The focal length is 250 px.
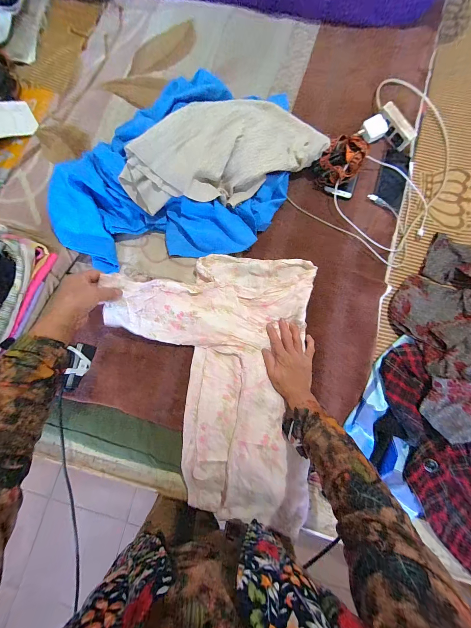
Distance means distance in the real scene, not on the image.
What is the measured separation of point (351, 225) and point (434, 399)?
16.74 inches

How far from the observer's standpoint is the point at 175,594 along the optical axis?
0.781ft

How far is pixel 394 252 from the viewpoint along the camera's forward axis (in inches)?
25.67

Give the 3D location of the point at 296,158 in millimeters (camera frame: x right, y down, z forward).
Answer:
(150, -383, 620)

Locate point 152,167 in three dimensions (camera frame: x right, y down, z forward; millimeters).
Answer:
(-180, -316, 545)

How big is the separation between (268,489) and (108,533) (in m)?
1.194

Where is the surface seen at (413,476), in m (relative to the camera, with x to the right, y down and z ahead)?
(0.380, 0.347, 0.540)

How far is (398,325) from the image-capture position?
612mm

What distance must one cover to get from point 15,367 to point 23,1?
1.231 m

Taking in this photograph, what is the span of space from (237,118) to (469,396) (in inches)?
29.77

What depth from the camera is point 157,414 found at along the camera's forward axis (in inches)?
21.32

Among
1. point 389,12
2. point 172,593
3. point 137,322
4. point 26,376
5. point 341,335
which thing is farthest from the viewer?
point 389,12

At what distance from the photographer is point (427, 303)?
60.9cm

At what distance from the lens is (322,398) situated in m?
0.565

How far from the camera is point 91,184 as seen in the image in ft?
1.866

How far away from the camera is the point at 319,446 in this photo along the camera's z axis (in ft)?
1.356

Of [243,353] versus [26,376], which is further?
[243,353]

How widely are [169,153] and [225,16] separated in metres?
0.660

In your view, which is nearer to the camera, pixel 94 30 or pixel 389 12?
pixel 389 12

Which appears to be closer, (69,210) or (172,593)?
(172,593)

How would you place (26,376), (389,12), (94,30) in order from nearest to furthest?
(26,376), (389,12), (94,30)

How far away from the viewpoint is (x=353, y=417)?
1.847 ft

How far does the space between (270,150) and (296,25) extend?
0.582 metres
